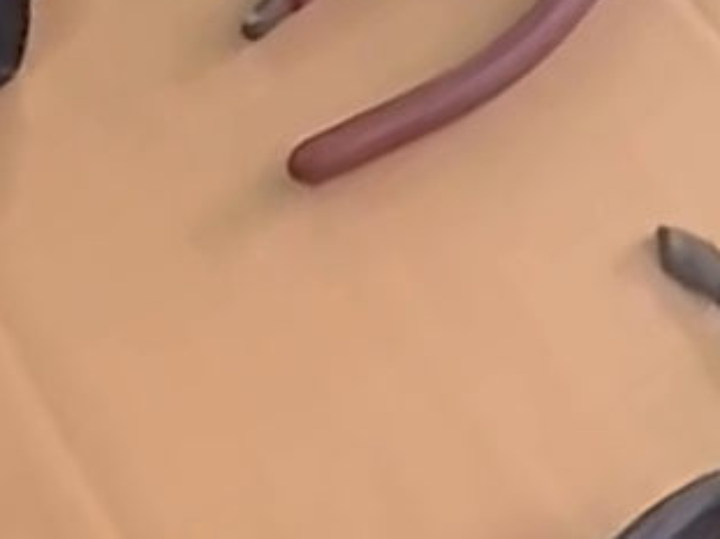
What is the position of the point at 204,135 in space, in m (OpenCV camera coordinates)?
(-0.032, -0.028, 0.332)

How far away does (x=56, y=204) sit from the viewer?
320 mm

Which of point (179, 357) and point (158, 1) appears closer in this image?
point (179, 357)

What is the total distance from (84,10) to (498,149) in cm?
9.4

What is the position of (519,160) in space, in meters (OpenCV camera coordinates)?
(0.032, -0.022, 0.335)

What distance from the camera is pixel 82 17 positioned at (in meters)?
0.346

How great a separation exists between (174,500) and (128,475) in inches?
0.39

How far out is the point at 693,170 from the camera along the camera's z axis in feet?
1.111

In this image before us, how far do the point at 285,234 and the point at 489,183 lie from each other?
4.3cm

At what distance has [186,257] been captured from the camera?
0.321 meters

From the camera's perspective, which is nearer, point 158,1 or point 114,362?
point 114,362

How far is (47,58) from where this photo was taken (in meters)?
0.338

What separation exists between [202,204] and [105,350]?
36 millimetres

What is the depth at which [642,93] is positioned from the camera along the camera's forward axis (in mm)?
346

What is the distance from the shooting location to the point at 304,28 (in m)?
0.348

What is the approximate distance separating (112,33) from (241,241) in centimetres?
5.8

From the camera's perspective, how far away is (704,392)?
12.44 inches

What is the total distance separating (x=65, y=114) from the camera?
0.332 m

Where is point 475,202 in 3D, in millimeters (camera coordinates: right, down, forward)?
(23, -14, 330)

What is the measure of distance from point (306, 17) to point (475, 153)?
4.8 centimetres
